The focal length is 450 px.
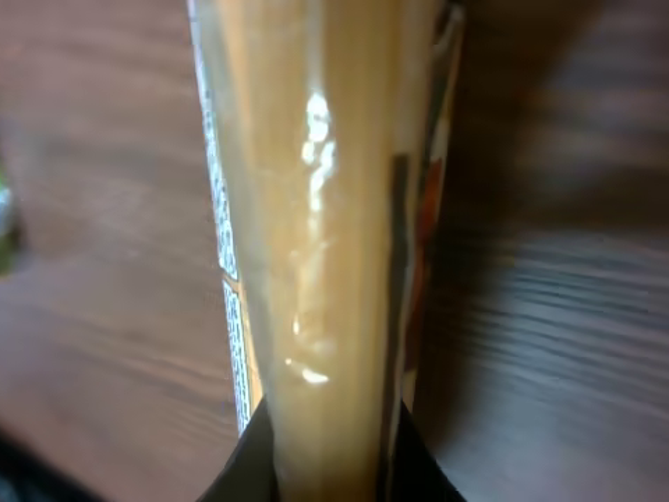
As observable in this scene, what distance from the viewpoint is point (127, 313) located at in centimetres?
20.6

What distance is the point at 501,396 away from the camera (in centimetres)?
12.8

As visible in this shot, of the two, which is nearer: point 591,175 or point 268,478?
point 268,478

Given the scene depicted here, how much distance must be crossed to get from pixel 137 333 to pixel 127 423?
8.5 centimetres

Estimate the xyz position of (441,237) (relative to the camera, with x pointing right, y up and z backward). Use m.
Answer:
(0.027, 0.003, -0.115)

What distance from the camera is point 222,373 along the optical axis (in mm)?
189

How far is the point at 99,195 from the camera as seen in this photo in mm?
177

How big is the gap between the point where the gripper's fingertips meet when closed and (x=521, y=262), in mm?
57

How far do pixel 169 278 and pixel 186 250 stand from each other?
0.065ft

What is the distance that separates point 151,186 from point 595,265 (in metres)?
0.139

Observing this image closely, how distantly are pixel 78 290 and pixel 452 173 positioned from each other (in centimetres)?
19.3

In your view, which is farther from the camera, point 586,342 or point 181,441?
point 181,441

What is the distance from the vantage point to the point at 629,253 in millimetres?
96

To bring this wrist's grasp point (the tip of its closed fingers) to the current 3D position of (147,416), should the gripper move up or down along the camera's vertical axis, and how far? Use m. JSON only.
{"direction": "down", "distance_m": 0.055}

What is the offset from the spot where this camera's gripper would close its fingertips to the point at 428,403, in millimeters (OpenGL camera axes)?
(30, -13, -47)

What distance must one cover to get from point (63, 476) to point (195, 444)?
0.226 metres

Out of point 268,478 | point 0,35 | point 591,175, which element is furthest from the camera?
point 0,35

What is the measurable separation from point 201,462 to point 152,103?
0.184m

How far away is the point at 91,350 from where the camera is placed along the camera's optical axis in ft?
0.794

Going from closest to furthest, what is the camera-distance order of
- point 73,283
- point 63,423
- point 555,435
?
point 555,435, point 73,283, point 63,423

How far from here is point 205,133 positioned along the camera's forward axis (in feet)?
0.443

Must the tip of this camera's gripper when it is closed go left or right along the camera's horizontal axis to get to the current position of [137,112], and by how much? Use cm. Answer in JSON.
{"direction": "left", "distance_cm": 6.4}

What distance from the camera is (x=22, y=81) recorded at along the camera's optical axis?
0.169 m

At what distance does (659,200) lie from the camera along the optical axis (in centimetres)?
8.9

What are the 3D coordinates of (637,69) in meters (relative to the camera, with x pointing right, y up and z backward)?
(0.056, 0.033, -0.082)

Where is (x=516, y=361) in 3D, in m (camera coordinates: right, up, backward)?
(0.048, -0.029, -0.120)

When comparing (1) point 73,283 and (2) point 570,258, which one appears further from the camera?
(1) point 73,283
